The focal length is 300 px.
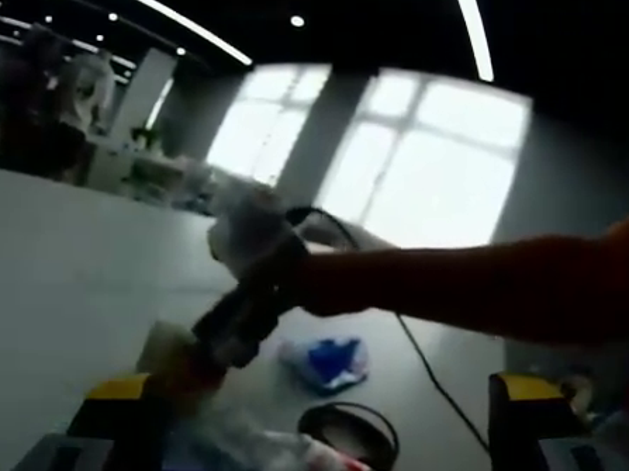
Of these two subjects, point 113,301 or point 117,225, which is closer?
point 113,301

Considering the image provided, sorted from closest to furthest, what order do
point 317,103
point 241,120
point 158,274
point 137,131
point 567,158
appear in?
point 158,274, point 567,158, point 137,131, point 317,103, point 241,120

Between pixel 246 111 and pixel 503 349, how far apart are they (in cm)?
424.7

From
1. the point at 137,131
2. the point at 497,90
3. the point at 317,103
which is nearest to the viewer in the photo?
the point at 497,90

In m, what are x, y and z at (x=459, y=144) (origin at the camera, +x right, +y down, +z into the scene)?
(1.268, -0.824, 2.333)

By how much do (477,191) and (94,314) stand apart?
2545 millimetres

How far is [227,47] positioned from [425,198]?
3.431 m

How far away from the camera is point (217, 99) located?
4.588m

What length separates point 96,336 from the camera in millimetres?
254

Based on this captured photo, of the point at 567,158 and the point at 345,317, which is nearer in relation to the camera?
the point at 345,317

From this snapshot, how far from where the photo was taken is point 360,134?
2.955 meters

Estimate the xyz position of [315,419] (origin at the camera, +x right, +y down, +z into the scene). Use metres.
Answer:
(0.000, 0.204, 0.287)

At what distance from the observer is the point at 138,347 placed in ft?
0.918

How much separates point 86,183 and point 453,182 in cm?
345.3

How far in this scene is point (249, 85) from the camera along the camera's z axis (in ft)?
13.759

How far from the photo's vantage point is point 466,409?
0.431 m

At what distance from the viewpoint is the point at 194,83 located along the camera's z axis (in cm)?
512.2

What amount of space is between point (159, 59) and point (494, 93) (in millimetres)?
5345

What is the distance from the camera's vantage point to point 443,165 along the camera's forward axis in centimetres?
239.9

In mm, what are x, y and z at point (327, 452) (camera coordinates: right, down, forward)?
(9, 170, 191)

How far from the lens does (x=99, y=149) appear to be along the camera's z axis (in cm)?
228.4

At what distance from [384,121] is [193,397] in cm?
300.4
